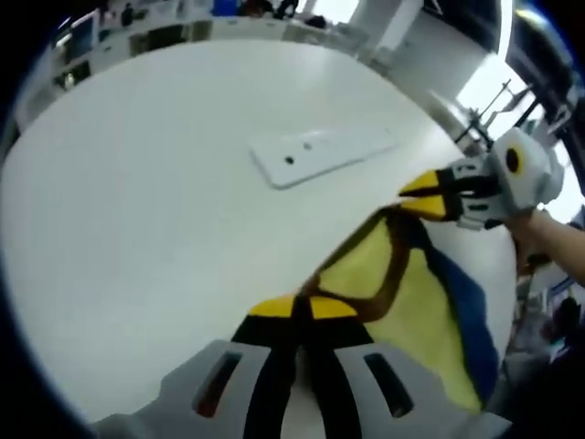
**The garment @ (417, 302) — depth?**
14.9 centimeters

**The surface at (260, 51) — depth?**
37.4 centimeters

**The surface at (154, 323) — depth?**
8.9 centimeters

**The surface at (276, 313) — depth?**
8.4 centimeters

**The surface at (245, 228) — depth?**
14.6 centimeters

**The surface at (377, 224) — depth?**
18.7 centimeters

